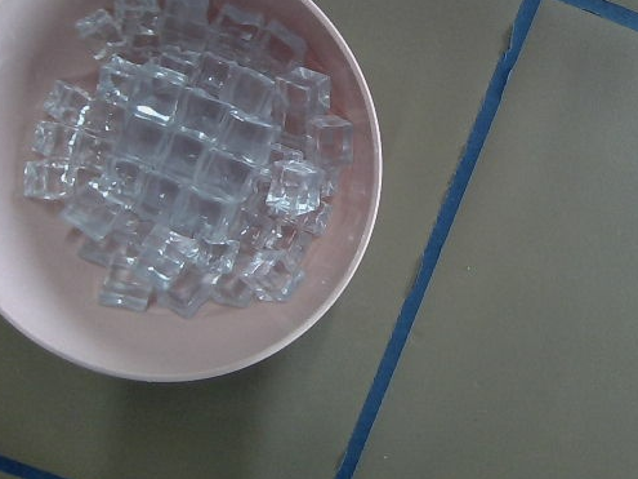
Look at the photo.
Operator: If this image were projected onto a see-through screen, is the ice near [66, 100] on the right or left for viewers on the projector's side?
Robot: left
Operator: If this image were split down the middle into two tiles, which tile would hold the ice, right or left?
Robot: left
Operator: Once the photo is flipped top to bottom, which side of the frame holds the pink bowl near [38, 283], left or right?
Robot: left
